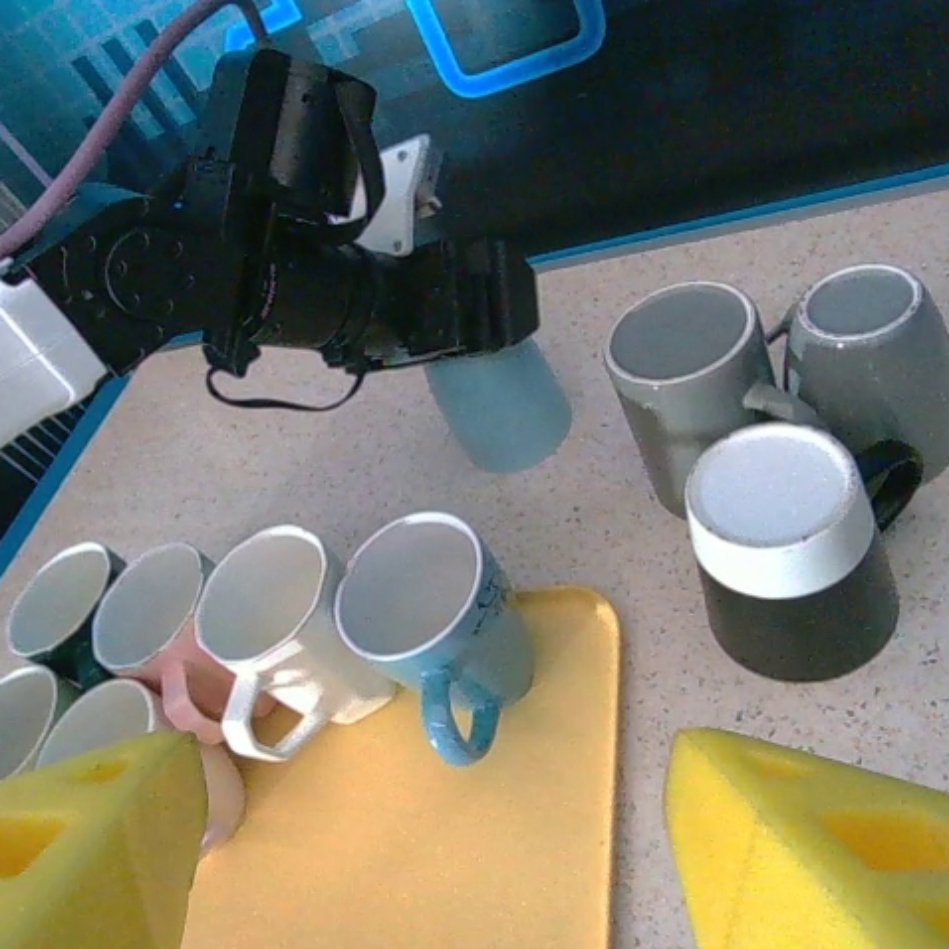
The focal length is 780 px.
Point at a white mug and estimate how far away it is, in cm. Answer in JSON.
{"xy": [267, 622], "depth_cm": 44.0}
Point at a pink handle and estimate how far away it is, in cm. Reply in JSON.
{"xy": [183, 711], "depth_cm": 40.8}
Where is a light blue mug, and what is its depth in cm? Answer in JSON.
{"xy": [425, 610], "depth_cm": 42.3}
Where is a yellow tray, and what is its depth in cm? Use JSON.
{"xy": [372, 844], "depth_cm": 41.6}
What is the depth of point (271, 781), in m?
0.471
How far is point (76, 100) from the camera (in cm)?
72.8
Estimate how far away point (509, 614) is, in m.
0.387
